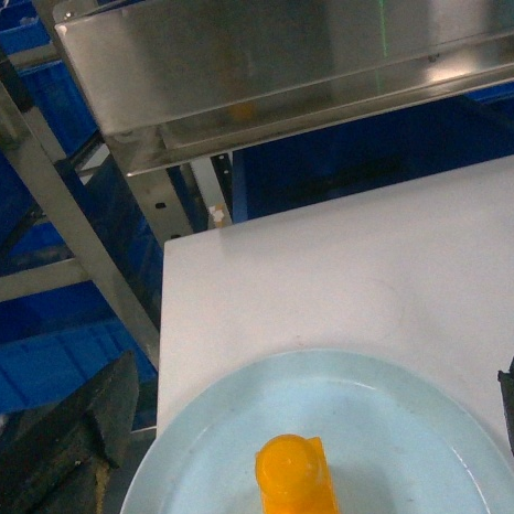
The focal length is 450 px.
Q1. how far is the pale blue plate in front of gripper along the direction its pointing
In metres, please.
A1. 0.075 metres

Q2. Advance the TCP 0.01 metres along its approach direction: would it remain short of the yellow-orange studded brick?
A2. Yes

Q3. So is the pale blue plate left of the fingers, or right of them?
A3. Right

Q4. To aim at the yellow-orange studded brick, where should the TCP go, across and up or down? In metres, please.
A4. Left by 0.001 metres, down by 0.083 metres

